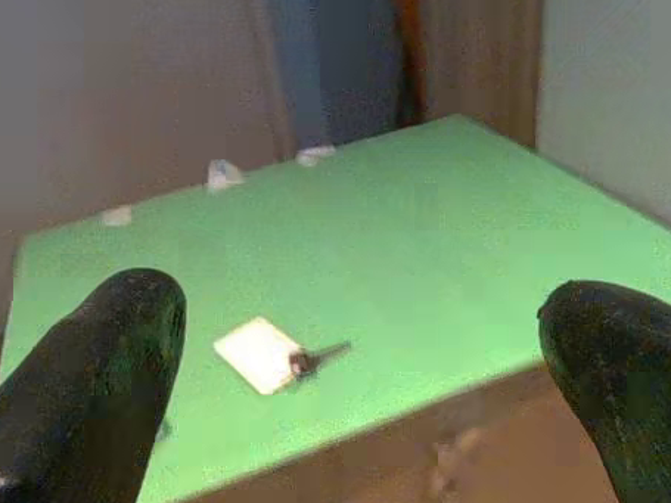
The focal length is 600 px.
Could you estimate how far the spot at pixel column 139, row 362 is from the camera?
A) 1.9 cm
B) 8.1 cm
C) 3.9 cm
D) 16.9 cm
B) 8.1 cm

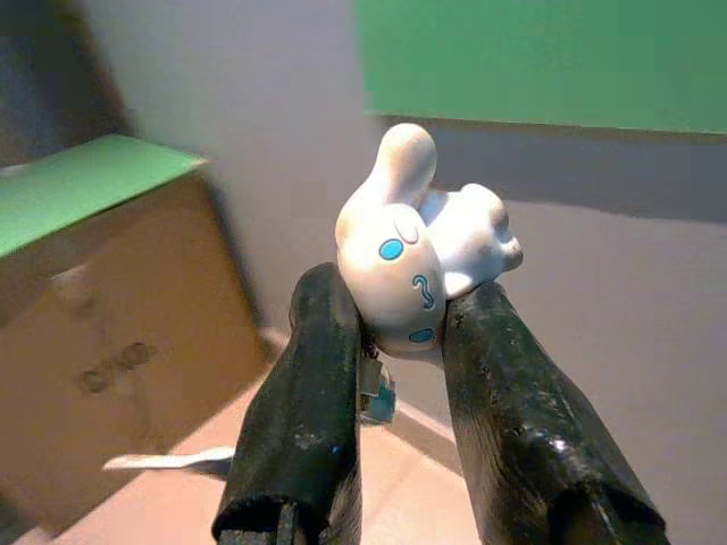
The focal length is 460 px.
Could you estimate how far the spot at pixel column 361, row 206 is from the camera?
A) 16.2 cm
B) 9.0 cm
B) 9.0 cm

